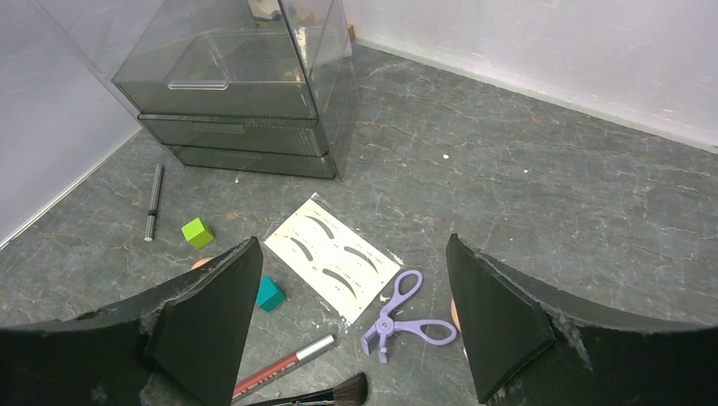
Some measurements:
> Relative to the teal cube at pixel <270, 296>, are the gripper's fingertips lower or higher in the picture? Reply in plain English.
In the picture, the gripper's fingertips appear higher than the teal cube at pixel <270, 296>.
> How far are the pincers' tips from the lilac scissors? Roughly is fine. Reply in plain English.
From the end effector fingertips to the lilac scissors it is 24 centimeters.
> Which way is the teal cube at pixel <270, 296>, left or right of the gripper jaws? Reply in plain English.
Relative to my fingers, the teal cube at pixel <270, 296> is on my left.
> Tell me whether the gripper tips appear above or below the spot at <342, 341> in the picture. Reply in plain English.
The gripper tips appear above the spot at <342, 341> in the picture.
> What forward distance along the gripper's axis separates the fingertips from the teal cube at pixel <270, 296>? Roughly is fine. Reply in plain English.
In the pointing direction, the distance still to close between the jaws and the teal cube at pixel <270, 296> is 9 centimeters.
